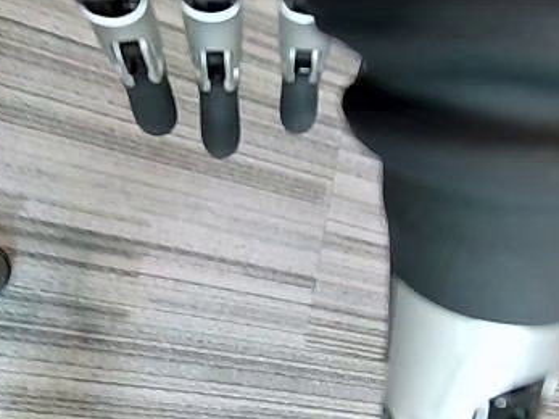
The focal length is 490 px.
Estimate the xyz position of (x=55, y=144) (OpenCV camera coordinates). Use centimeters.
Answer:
(-25.2, -7.4, 55.0)

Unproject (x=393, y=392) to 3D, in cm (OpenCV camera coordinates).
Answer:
(1.9, 3.1, 8.1)

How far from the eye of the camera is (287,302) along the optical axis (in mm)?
620

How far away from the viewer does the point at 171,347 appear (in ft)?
1.863

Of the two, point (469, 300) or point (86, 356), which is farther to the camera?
point (86, 356)

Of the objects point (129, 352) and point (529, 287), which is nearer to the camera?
point (529, 287)

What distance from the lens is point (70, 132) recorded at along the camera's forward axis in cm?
55.6

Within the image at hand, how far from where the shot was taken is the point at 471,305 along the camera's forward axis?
6.6 cm

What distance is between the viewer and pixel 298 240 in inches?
24.94

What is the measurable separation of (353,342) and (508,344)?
603 millimetres

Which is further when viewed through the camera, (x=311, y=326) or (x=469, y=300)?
(x=311, y=326)

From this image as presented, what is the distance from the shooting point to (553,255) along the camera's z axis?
60mm

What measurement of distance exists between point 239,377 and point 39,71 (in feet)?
1.399

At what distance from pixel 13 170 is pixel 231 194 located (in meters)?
0.245

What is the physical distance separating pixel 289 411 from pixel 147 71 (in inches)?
21.43

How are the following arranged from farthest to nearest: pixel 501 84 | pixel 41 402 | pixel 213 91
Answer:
pixel 41 402, pixel 213 91, pixel 501 84

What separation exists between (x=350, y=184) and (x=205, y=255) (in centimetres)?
22.2

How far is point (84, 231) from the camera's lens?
1.803ft

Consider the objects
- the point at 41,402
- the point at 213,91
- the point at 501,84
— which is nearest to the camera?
the point at 501,84

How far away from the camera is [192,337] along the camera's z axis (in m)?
0.577

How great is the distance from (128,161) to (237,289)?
0.202 meters

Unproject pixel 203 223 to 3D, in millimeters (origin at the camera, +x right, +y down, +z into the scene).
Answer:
(-93, 16, 595)

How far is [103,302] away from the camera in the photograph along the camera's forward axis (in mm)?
549
